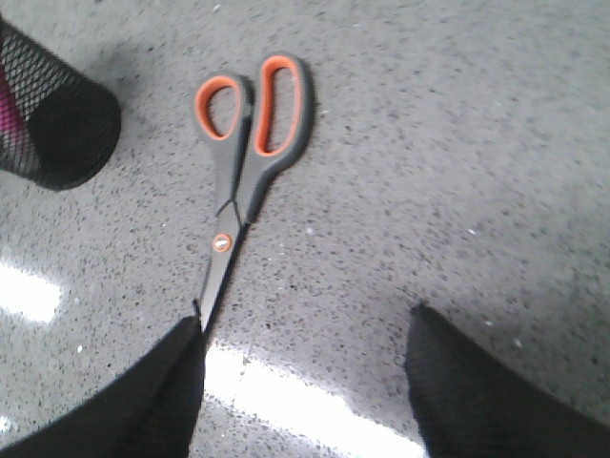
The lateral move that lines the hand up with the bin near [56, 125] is 158 millimeters to the left.
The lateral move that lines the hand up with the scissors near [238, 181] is 39 millimeters to the left.
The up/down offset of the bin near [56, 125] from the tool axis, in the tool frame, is 21 millimeters up.
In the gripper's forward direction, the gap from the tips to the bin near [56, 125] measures 205 millimeters.
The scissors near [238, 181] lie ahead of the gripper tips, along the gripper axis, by 165 millimeters.
